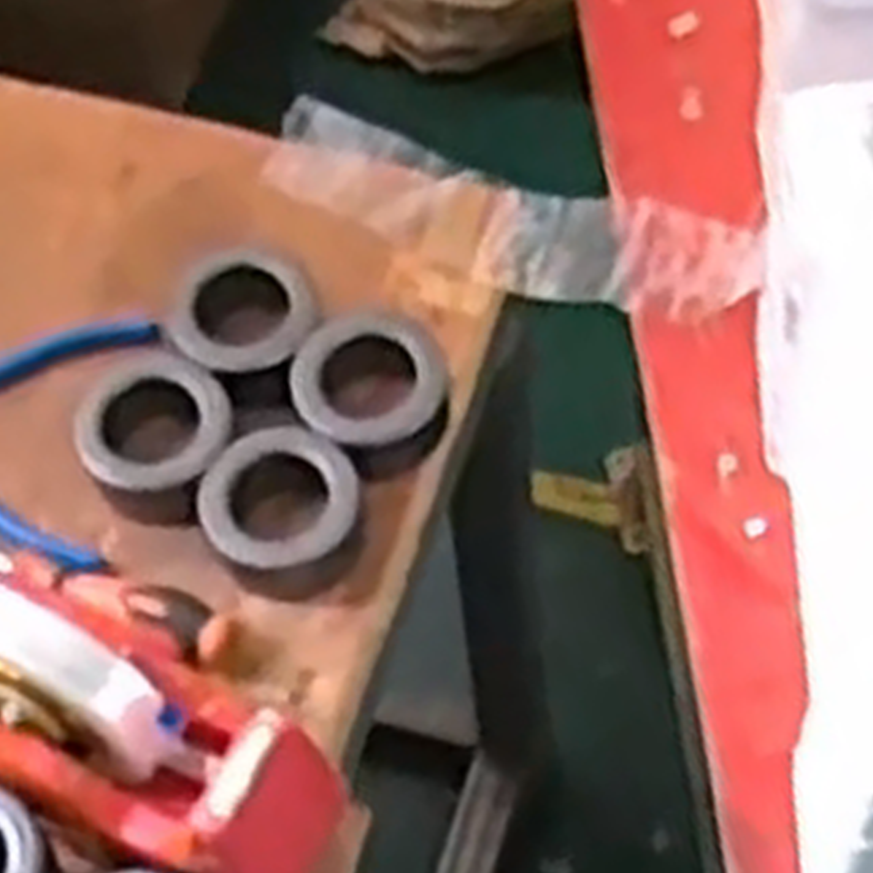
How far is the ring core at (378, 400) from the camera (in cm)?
93.7
